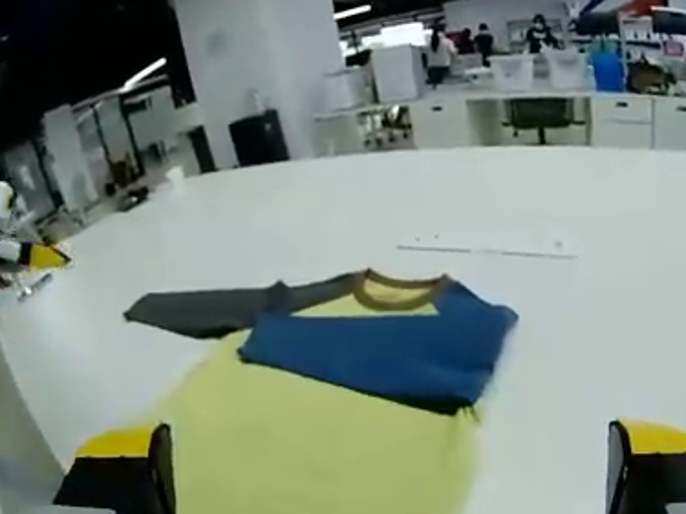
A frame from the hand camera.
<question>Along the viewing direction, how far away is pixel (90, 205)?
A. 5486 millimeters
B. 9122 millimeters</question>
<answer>A.</answer>
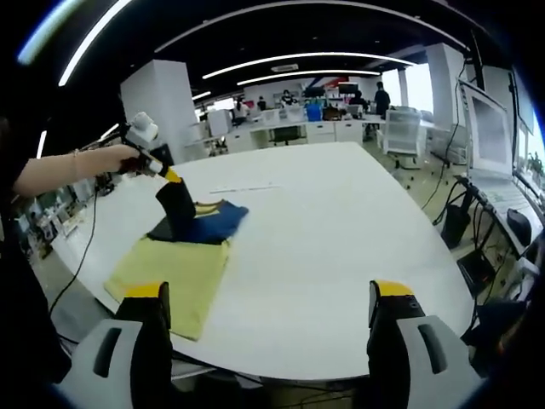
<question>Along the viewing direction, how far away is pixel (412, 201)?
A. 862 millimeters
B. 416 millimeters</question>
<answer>B.</answer>
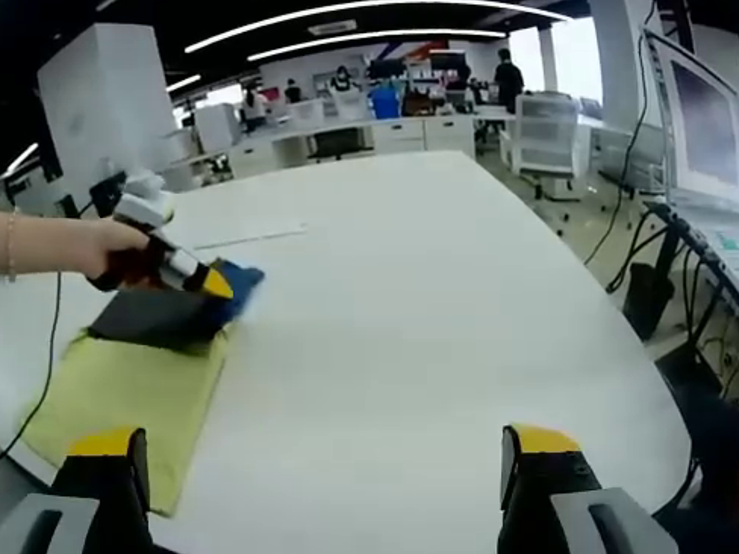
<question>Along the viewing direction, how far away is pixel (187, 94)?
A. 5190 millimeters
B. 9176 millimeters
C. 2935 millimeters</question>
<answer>A.</answer>
